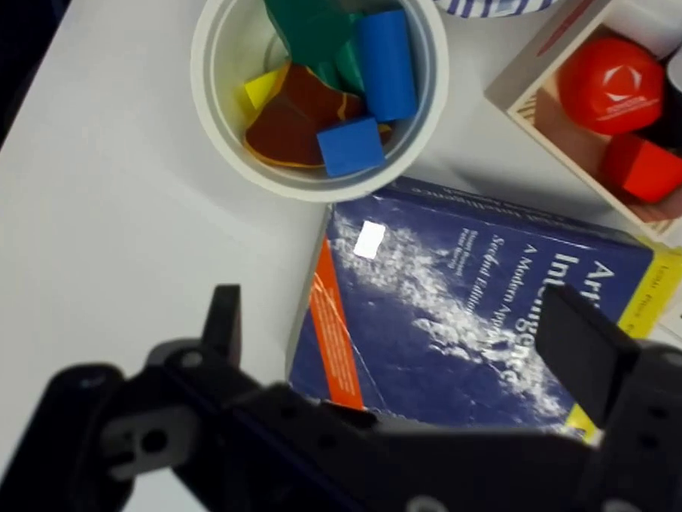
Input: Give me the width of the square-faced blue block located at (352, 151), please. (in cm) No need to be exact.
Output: Roughly 4 cm
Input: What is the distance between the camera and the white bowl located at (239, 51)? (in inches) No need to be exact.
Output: Roughly 14 in
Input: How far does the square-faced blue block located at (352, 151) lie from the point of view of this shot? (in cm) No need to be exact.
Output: Roughly 35 cm
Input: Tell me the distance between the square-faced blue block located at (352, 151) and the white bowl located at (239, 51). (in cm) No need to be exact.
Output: Roughly 10 cm
